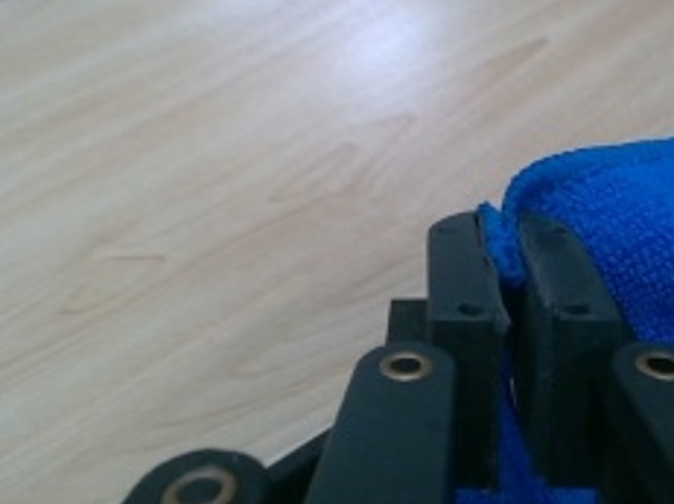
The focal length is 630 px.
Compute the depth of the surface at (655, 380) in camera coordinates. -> 6.3 centimeters, roughly.
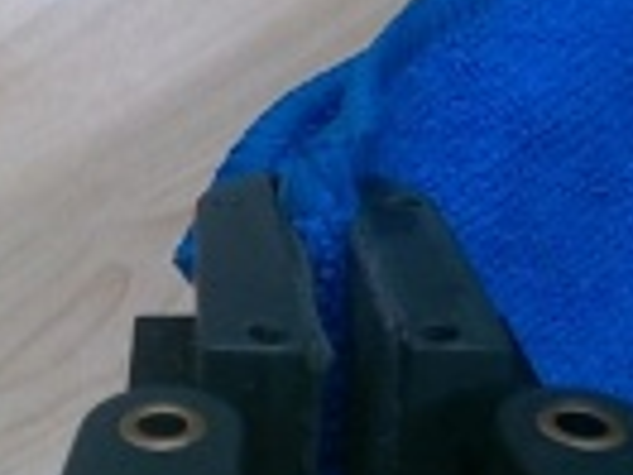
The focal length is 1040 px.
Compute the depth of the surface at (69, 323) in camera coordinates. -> 19.2 centimeters, roughly.
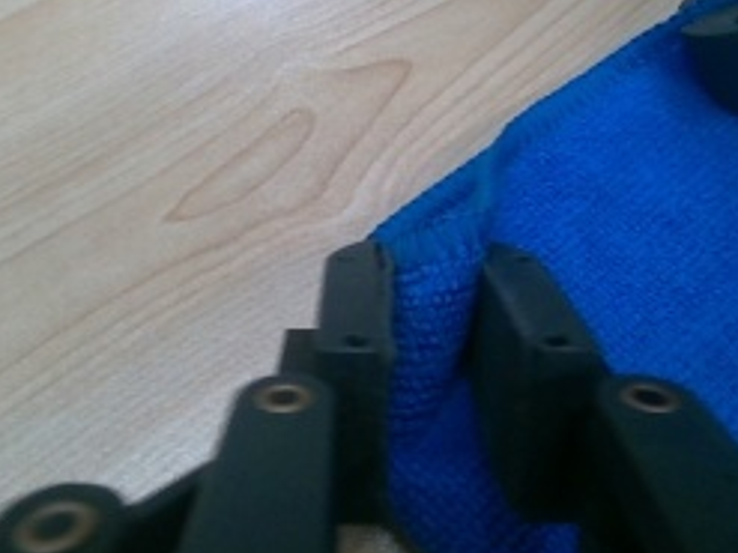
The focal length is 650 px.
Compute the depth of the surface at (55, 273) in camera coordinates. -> 11.3 centimeters, roughly.
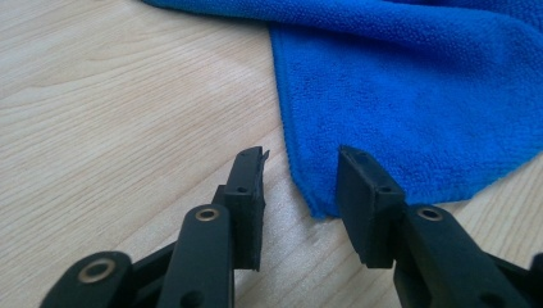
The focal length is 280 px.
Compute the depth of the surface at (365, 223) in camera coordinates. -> 7.3 centimeters, roughly.
